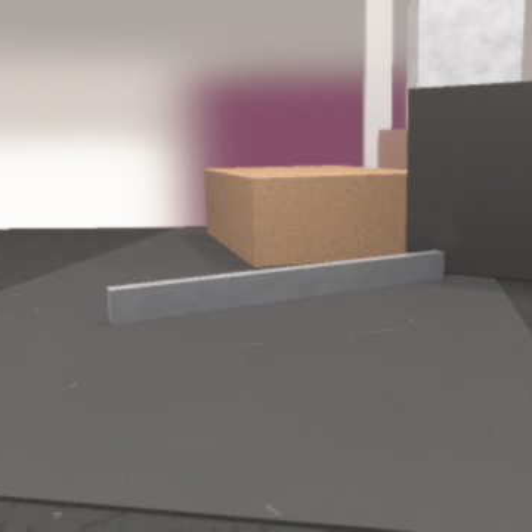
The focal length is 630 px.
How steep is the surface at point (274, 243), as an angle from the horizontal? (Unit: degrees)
90
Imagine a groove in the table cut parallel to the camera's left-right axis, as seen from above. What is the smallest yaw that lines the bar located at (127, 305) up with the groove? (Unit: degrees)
25
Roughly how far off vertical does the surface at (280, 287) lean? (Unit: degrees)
0
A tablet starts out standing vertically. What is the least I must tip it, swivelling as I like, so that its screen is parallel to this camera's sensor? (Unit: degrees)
11
